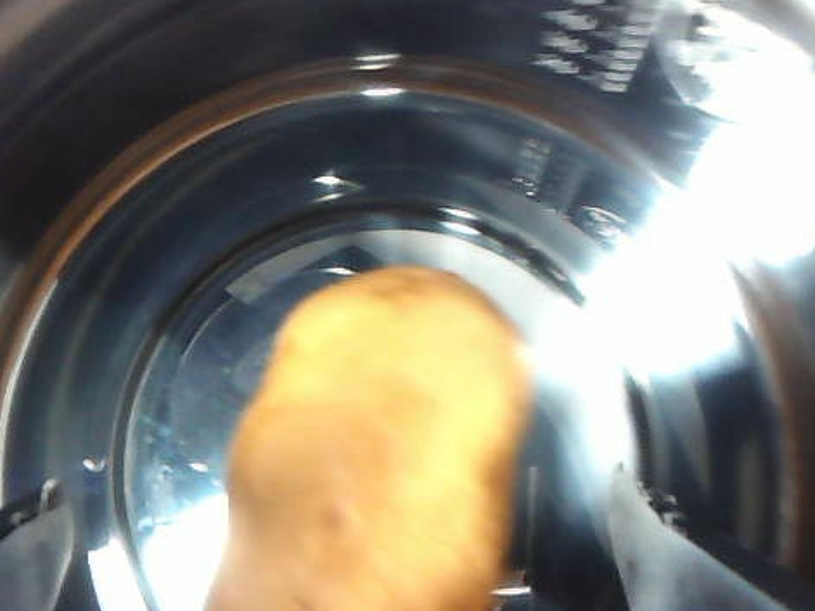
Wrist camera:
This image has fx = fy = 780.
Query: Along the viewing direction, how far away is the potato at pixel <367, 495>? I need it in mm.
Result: roughly 131 millimeters
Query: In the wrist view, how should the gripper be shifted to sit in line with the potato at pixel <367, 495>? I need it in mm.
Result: right by 4 millimeters, up by 3 millimeters
